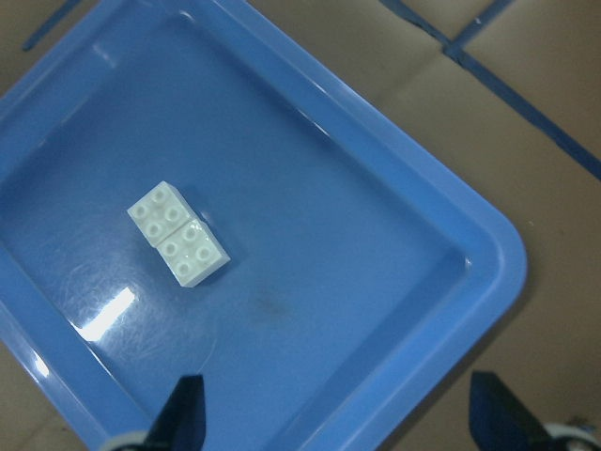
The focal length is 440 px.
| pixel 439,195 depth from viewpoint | 25.4 centimeters |
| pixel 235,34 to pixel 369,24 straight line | 9.4 centimeters |
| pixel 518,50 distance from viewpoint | 29.0 centimeters |
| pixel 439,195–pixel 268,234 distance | 11.2 centimeters |
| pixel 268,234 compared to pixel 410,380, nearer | pixel 410,380 |
